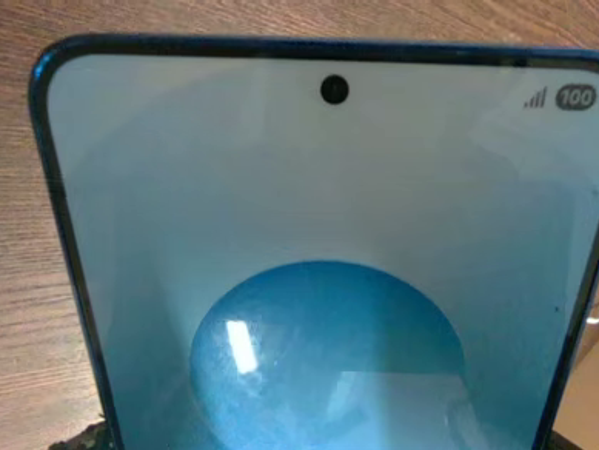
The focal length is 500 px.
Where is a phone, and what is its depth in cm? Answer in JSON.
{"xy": [337, 201], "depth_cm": 5.9}
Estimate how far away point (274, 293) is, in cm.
6.6
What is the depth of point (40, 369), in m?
0.209
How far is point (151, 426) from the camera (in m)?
0.076
